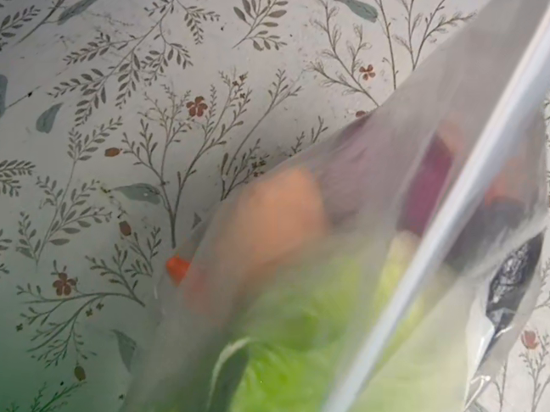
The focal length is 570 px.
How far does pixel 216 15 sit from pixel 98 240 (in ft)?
0.570

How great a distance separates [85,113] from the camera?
39.2 centimetres

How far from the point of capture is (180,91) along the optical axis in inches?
15.82

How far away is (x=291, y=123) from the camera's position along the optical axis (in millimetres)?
403

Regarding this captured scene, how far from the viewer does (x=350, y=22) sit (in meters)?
0.429

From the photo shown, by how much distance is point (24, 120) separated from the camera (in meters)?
0.387

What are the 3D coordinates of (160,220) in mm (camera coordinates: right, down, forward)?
(-73, 8, 377)

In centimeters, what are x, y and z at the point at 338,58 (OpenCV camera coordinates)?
(4.8, -10.4, 42.0)

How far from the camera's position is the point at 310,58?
1.369ft

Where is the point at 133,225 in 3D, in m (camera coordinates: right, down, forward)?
(-0.090, 0.010, 0.375)

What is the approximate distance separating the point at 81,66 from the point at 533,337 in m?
0.352

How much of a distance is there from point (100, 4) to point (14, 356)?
0.756 feet

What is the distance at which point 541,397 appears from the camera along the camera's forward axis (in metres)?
0.367

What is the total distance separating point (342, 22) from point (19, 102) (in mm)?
235

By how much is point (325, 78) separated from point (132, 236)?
17.1 centimetres

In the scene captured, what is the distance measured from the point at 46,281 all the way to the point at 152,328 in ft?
0.233

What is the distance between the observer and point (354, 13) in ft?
1.412

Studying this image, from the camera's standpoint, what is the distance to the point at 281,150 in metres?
0.398
